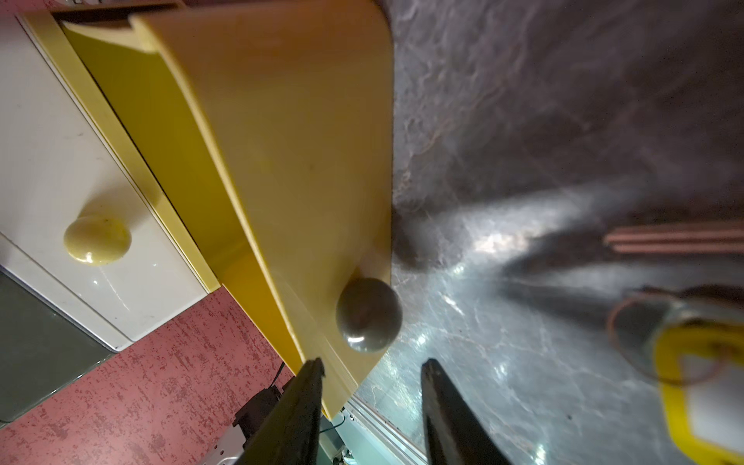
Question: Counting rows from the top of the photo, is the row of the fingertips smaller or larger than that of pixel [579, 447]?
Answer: The row number is smaller for the fingertips.

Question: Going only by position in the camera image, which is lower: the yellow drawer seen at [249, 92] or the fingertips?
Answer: The fingertips are lower in the camera image.

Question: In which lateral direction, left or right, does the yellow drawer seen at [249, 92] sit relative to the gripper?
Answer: Pretty sure it's left.

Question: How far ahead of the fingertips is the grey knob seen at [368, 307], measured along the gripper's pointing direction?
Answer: About 16 millimetres, forward only.

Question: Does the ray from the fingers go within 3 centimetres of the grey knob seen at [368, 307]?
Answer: yes

